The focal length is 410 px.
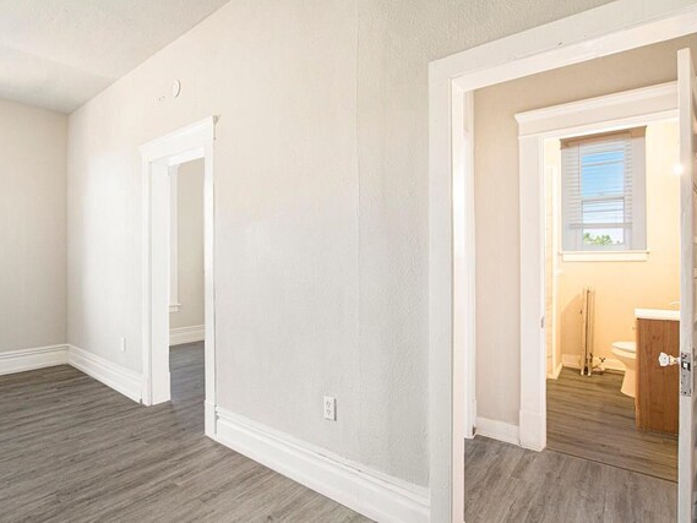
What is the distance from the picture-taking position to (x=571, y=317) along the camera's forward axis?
4683 millimetres

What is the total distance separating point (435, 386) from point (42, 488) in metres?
2.22

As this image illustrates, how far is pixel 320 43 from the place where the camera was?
217cm

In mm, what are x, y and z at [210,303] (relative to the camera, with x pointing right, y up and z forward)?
(-970, -292, 2847)

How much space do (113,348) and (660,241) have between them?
5623 mm

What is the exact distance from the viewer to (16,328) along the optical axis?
4.56m

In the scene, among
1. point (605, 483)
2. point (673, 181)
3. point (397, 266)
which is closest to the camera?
point (397, 266)

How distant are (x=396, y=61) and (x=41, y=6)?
253 centimetres

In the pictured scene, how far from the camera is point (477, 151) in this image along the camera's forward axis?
292 cm

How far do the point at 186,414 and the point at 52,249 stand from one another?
300 centimetres

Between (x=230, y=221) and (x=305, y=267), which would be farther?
(x=230, y=221)

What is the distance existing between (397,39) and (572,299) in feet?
13.0

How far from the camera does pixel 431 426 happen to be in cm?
176

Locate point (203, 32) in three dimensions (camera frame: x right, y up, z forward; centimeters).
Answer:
(-102, 162, 287)

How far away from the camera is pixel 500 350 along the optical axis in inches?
111

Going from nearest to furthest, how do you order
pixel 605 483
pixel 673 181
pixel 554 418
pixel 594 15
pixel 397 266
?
1. pixel 594 15
2. pixel 397 266
3. pixel 605 483
4. pixel 554 418
5. pixel 673 181

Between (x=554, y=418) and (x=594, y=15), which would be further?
(x=554, y=418)

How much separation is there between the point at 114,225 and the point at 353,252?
3.01m

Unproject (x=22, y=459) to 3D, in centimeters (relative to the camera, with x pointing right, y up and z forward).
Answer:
(-204, -124, 255)

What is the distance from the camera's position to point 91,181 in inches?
172

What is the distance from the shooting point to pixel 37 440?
282 centimetres

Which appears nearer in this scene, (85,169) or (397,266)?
(397,266)

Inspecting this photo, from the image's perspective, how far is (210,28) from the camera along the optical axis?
282 centimetres
